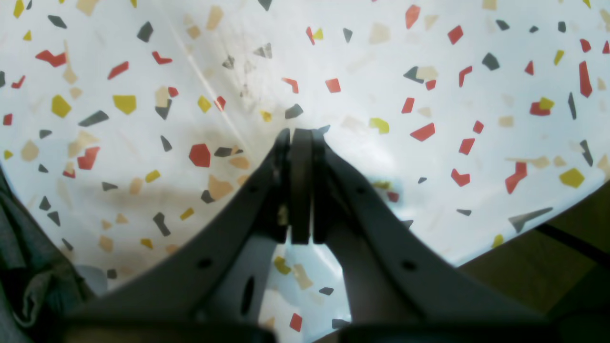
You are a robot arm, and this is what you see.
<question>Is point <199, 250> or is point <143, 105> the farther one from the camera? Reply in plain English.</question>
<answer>Comparing point <199, 250> with point <143, 105>, the object at greater depth is point <143, 105>.</answer>
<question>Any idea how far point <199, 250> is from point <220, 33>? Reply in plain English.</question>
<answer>The distance of point <199, 250> from point <220, 33> is about 5.0 inches.</answer>
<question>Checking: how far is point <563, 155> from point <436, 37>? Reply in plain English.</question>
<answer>The real-world distance between point <563, 155> and point <436, 37> is approximately 4.1 inches.</answer>
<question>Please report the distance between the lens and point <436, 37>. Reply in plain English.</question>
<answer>The camera's distance to point <436, 37> comes out to 5.7 inches.</answer>
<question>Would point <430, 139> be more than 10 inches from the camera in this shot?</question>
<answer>No.</answer>
